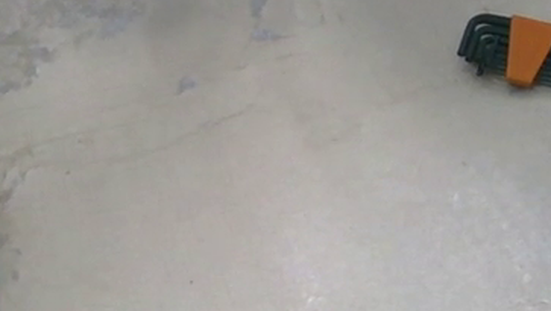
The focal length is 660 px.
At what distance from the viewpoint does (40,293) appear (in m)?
0.43

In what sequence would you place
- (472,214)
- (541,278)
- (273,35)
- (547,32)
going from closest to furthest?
(541,278) < (472,214) < (547,32) < (273,35)

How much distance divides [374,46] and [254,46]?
92 millimetres

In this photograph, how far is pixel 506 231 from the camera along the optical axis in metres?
0.37

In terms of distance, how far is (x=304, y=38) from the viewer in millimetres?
505

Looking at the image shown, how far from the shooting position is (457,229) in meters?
0.38

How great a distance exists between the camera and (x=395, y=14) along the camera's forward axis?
1.626ft

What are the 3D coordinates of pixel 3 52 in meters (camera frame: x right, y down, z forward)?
(-0.244, -0.091, 0.597)

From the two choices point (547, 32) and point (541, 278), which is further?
point (547, 32)

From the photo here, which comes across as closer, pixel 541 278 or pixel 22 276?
pixel 541 278

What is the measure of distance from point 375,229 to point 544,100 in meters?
0.13

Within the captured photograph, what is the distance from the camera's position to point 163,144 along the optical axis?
47.8 centimetres

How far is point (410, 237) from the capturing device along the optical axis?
38.4 centimetres

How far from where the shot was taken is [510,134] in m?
0.41

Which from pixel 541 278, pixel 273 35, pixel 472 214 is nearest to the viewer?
pixel 541 278

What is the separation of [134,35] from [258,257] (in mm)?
251

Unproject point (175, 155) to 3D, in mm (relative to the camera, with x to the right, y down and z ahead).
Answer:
(-71, 1, 469)

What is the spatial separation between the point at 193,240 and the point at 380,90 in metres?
0.16

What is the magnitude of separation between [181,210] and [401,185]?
14.4cm

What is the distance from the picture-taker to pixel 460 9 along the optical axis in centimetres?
48.2

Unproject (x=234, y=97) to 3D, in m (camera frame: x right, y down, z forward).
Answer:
(-0.030, -0.040, 0.487)

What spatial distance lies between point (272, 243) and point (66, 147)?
19.6 cm
